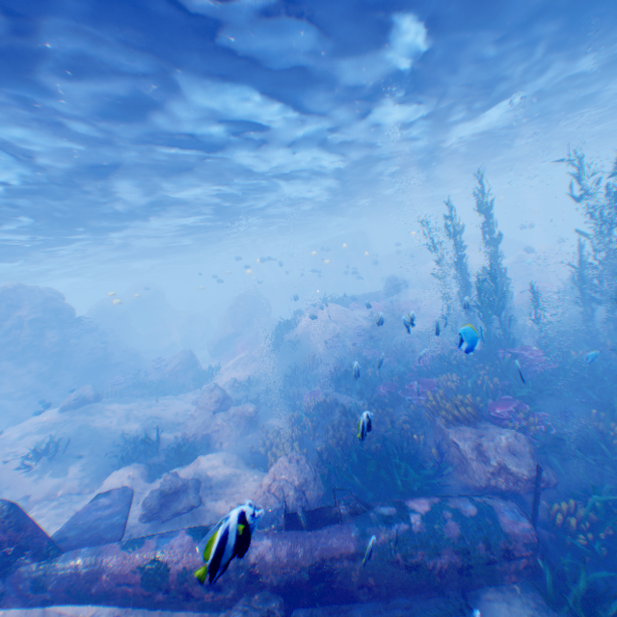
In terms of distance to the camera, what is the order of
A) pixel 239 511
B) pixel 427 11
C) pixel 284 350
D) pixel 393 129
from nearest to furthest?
pixel 239 511 → pixel 427 11 → pixel 393 129 → pixel 284 350

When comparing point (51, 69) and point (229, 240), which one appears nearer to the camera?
point (51, 69)

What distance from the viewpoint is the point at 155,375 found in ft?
73.0

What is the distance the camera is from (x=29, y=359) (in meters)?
20.2

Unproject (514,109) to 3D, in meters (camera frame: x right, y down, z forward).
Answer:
(11.64, -11.26, 17.45)

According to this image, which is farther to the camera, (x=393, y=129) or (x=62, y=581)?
(x=393, y=129)

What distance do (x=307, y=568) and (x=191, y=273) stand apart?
74433 millimetres

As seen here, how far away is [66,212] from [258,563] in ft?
66.4

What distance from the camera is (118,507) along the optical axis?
23.8 ft

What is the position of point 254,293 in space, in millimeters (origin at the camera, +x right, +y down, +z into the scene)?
(-6509, -1818, 37531)

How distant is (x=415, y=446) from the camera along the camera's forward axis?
31.7 ft

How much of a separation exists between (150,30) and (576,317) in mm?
21716

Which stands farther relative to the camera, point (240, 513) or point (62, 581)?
point (62, 581)

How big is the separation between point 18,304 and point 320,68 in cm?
2282

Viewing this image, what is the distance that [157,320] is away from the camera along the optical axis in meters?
42.5

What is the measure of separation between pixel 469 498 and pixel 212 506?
21.6ft

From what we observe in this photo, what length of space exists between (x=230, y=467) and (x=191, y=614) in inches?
163

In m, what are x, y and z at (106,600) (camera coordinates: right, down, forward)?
(-3.62, 5.23, 5.53)

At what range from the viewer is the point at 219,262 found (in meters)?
63.8

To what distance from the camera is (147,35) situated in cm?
745

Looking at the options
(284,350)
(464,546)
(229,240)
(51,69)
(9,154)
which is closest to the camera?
(464,546)

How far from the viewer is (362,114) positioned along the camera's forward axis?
45.7ft

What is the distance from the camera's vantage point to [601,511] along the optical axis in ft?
20.7
